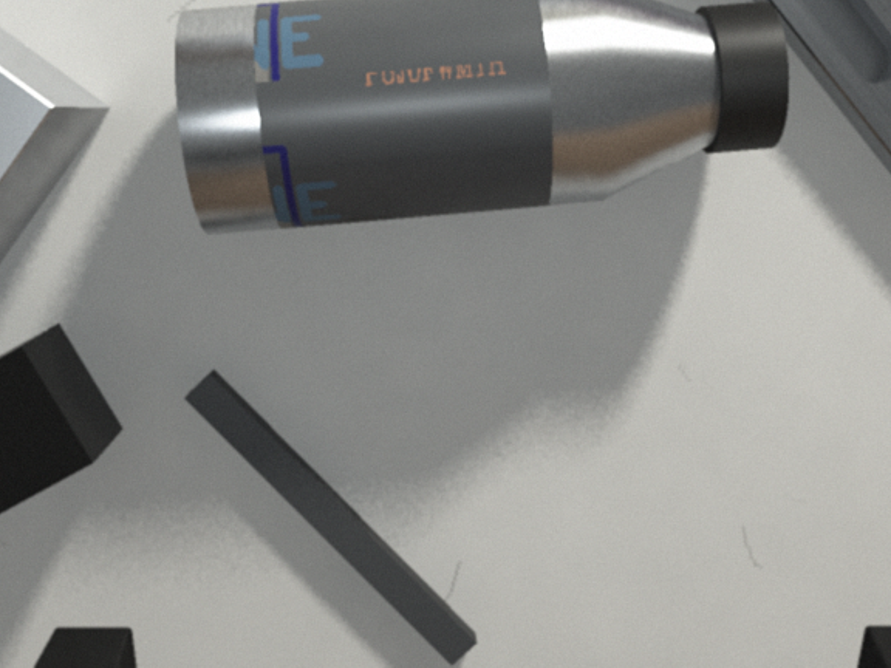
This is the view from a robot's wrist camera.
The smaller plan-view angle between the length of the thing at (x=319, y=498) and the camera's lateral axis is 47°.
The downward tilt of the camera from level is 80°.
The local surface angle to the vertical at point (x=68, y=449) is 90°.
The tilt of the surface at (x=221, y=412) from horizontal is 0°.
